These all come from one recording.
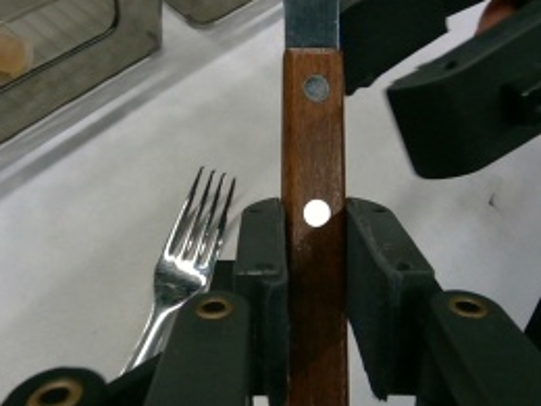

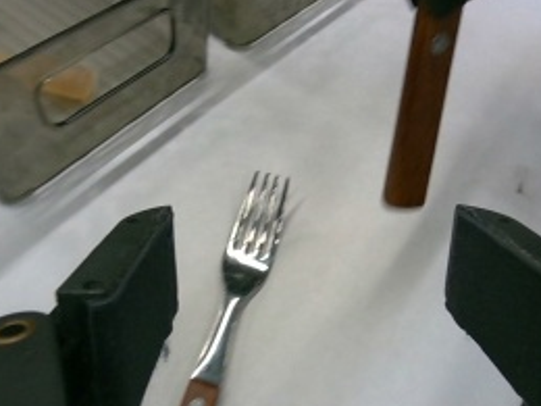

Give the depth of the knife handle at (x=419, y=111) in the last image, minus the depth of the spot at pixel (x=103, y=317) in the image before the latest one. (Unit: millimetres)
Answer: -31 millimeters
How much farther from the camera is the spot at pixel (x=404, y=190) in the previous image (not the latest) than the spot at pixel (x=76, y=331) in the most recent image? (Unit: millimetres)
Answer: 180 millimeters
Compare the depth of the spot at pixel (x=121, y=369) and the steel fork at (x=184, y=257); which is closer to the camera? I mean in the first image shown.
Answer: the spot at pixel (x=121, y=369)
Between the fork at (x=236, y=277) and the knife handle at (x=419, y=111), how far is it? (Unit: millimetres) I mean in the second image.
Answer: 113 millimeters
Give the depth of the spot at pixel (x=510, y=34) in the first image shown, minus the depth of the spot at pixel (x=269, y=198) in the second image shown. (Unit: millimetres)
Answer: -171 millimeters
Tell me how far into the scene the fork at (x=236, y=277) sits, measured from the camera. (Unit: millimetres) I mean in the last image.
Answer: 215 millimeters
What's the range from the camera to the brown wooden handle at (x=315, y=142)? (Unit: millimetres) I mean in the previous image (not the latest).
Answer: 90 millimeters
